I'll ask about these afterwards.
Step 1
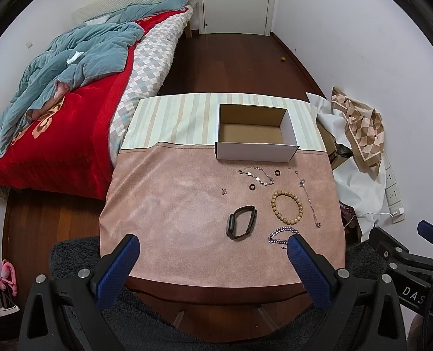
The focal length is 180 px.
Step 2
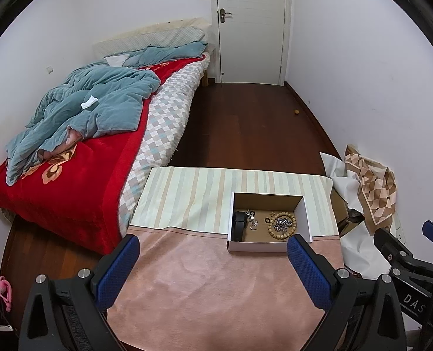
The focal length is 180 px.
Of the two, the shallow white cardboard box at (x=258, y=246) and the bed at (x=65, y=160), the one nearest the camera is the shallow white cardboard box.
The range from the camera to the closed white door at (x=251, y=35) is 65 inches.
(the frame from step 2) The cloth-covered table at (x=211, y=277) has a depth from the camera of 14 inches.
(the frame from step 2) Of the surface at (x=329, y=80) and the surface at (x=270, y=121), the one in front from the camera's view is the surface at (x=329, y=80).
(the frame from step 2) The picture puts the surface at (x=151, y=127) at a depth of 27 inches.
